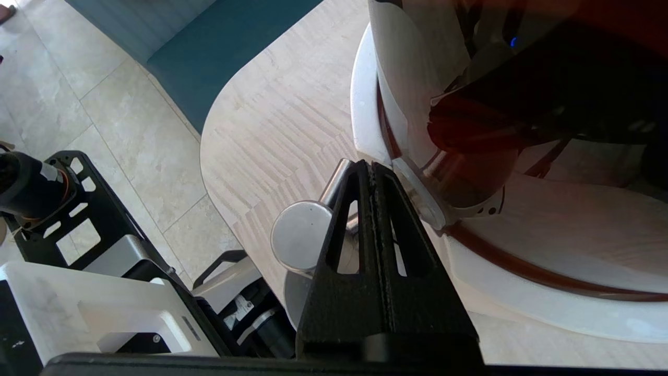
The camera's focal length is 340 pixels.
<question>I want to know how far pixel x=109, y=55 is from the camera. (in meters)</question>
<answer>I'd estimate 1.756 m.</answer>
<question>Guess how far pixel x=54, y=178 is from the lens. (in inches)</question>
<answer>20.0 in or so.</answer>
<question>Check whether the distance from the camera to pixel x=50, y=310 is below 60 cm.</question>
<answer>yes</answer>
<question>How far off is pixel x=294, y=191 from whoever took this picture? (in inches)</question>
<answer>Pixel x=294, y=191 sits about 15.5 in away.</answer>
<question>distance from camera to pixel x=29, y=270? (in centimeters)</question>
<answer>I'd estimate 26.9 cm.</answer>
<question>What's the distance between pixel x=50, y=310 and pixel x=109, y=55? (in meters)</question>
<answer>1.958 m or so.</answer>
